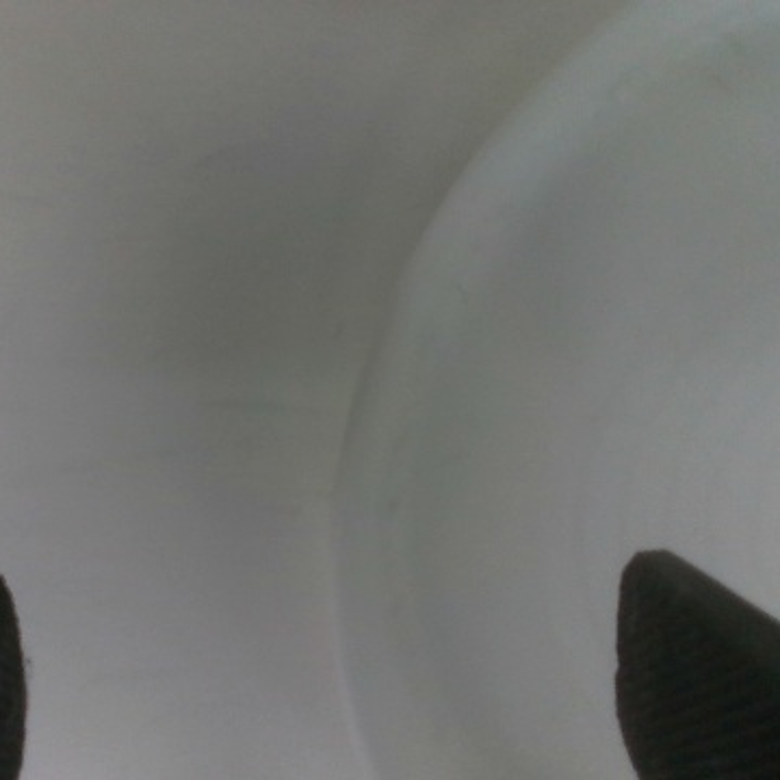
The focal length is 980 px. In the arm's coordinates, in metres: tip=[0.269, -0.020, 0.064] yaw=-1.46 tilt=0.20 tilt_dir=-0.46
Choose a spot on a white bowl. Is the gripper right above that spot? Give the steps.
White bowl: pixel (642, 369)
Going straight down, the gripper lands at: (293, 533)
Error right in the image ≈ 0.055 m
Error up in the image ≈ 0.025 m
Image right, in the arm's axes = (cos(yaw), sin(yaw)) = (cos(-1.46), sin(-1.46)) = (0.111, -0.994)
Image up, in the arm's axes = (-sin(yaw), cos(yaw)) = (0.994, 0.111)
Move = error right × image right + error up × image up = 0.055 × (0.111, -0.994) + 0.025 × (0.994, 0.111) = (0.031, -0.052) m
Goal = tip + move = (0.269, -0.020) + (0.031, -0.052) = (0.300, -0.072) m
Length of the move = √(0.031² + (-0.052)²) = 0.061 m
Lined up (within 0.02 m)? 0.061 ≥ 0.02, so no
